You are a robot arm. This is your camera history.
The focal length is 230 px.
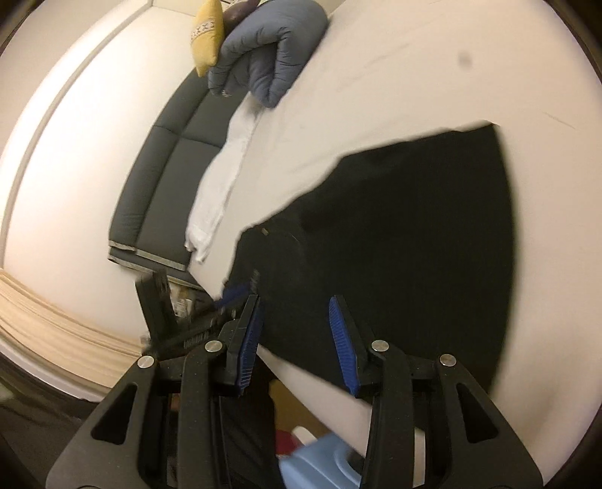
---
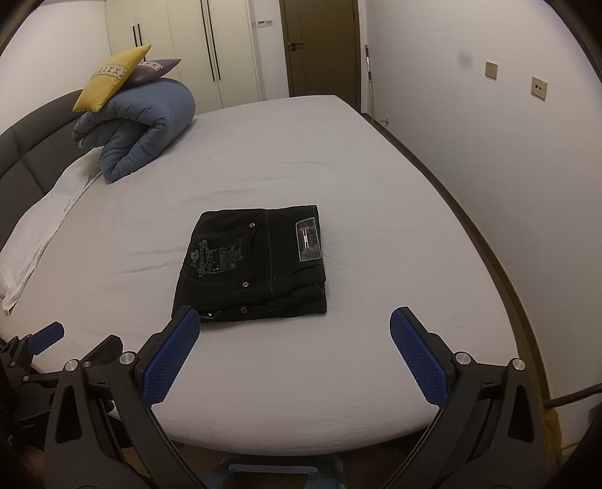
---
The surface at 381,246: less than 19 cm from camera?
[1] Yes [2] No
[2]
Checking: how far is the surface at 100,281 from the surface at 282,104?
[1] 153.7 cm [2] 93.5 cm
[1]
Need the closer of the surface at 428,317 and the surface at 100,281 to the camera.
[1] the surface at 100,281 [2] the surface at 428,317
[2]
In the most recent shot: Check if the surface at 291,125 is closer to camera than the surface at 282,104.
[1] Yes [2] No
[1]
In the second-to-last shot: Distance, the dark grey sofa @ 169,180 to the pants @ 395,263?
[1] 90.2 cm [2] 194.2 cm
[2]
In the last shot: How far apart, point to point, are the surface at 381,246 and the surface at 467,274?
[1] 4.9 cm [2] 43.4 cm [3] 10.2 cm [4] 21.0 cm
[4]
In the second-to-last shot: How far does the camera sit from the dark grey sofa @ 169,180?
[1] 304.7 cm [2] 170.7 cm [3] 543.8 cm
[2]
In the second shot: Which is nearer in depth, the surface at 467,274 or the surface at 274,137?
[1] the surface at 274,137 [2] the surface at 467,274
[2]
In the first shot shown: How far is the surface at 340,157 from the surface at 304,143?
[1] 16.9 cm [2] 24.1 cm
[2]
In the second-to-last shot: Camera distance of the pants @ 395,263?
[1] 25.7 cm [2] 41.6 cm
[1]
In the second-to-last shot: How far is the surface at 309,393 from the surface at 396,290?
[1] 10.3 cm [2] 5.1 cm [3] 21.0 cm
[3]
